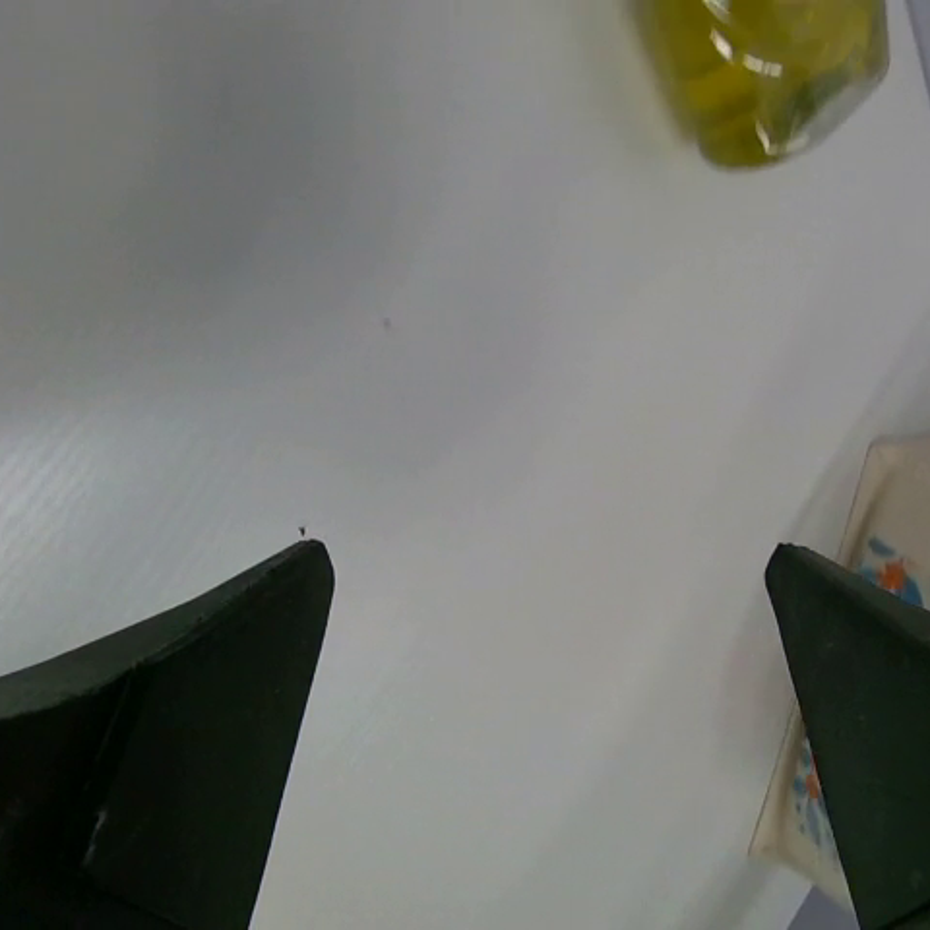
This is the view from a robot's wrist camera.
(1) How deep is the yellow bottle relative to the fingertips, in the gripper's pointing direction?
Options: 10.7 cm | 18.1 cm | 6.3 cm
Solution: 18.1 cm
(2) What is the lateral distance, with direction, from the gripper tips to the yellow bottle?
Options: 6.7 cm to the right | 6.7 cm to the left
Solution: 6.7 cm to the right
